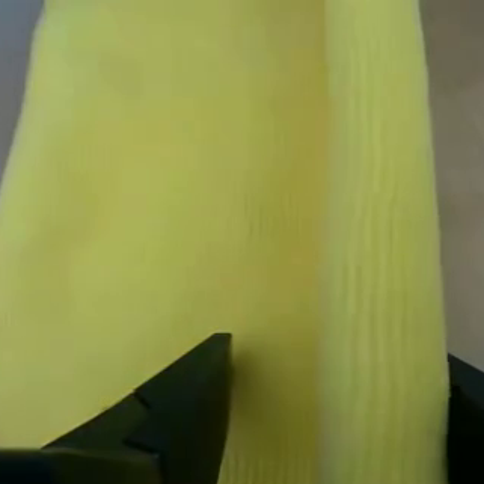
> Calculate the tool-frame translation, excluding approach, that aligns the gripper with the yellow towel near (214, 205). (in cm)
3 cm left / 3 cm up
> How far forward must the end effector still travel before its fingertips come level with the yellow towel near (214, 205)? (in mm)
About 42 mm
